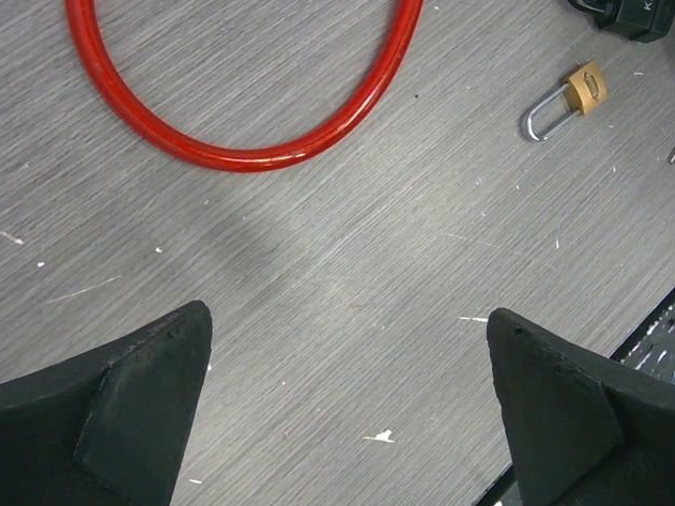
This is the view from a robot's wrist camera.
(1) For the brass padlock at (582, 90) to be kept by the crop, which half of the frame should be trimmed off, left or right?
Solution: left
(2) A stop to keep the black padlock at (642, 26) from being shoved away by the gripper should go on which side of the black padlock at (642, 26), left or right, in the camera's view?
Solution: right
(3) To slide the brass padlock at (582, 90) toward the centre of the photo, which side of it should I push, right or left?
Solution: right
